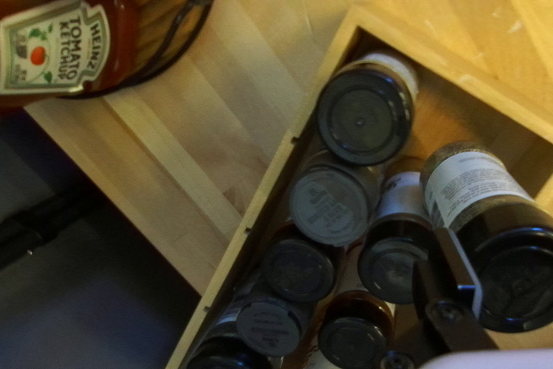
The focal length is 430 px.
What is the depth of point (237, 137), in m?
0.34
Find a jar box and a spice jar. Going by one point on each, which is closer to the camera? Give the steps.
Jar box: pixel (469, 107), depth ≈ 28.3 cm
Spice jar: pixel (368, 93), depth ≈ 18.8 cm
Depths: 18.8 < 28.3
Answer: spice jar
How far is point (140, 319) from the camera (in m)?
0.53
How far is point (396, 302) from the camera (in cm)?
22.9
